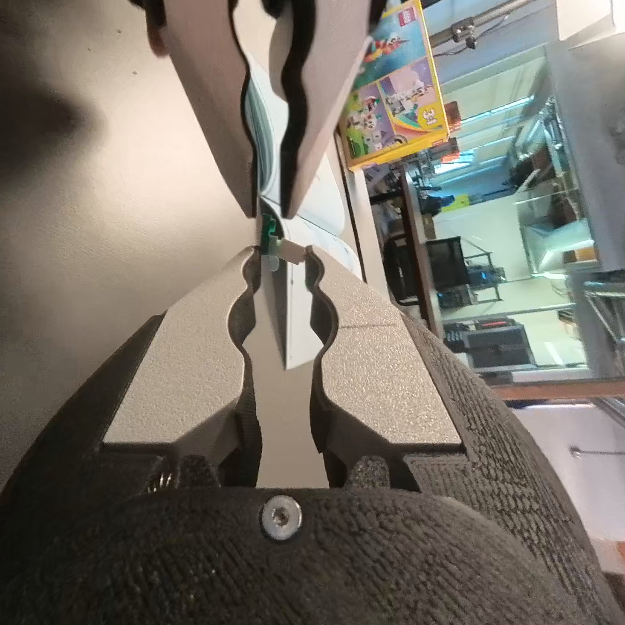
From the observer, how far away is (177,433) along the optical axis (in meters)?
0.066

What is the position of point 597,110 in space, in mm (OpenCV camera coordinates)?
(3286, -2395, 4084)

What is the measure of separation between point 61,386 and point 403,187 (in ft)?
7.644

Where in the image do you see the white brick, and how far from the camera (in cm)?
(294, 252), 13.3 cm

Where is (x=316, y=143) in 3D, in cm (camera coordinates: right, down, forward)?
(0.1, -6.0, 11.6)

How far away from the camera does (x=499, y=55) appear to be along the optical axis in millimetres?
4250

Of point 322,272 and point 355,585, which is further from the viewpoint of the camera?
point 322,272

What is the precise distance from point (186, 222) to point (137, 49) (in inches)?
3.25

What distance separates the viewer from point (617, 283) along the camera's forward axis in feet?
14.425

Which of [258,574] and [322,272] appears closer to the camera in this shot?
[258,574]

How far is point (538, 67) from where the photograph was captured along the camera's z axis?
15.644 feet

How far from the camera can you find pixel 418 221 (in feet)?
7.980

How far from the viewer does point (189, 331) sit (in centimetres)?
8.8

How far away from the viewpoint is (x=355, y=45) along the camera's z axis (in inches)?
4.06

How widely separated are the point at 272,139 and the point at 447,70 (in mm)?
5572

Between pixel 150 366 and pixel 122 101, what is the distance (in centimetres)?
12.4

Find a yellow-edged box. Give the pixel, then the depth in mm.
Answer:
[394, 92], 468 mm

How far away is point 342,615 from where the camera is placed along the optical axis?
4.6 cm
